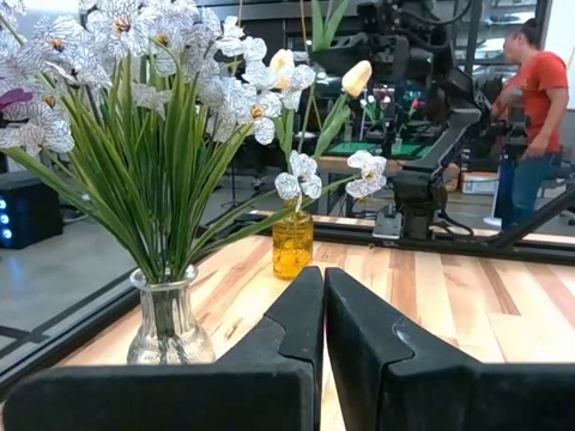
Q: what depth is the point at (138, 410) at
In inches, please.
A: It's roughly 1.4 in from the lens.
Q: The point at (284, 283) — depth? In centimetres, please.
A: 59.7 cm from the camera.
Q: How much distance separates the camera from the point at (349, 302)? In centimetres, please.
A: 8.2 cm or so.
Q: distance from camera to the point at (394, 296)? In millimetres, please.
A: Approximately 555 mm.
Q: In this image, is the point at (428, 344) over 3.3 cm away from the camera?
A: yes
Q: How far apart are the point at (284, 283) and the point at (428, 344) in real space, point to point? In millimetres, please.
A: Around 541 mm, point to point.
